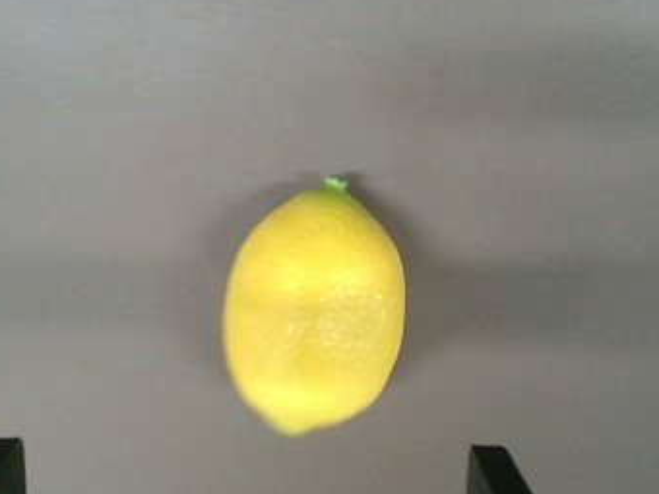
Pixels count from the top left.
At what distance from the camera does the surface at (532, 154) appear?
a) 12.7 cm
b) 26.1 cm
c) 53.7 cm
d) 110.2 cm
b)
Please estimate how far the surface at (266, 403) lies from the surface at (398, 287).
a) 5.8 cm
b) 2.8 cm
a)
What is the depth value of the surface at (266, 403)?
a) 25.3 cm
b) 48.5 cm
a)
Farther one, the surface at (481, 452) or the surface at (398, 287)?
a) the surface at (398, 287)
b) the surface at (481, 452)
a)
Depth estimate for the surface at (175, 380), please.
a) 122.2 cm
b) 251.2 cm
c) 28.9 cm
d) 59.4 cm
c)
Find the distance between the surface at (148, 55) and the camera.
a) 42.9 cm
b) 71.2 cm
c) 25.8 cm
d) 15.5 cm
c)
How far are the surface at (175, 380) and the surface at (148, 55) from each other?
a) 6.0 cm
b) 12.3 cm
b)
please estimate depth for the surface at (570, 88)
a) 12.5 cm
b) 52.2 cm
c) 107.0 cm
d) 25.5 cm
d)
